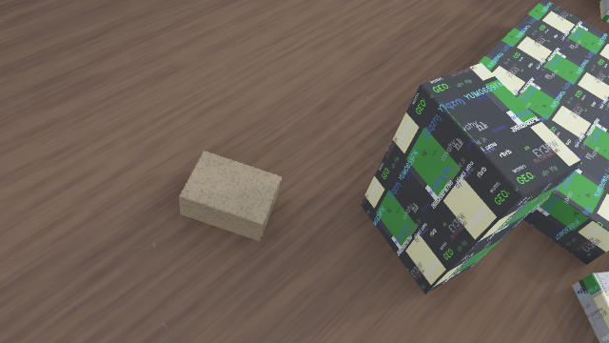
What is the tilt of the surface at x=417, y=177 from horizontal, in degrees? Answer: 90
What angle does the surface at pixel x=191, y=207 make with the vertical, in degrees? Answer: 0
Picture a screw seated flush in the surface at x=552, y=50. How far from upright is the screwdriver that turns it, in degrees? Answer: 0
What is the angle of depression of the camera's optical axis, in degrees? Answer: 53
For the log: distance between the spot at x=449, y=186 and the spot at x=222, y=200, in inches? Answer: 6
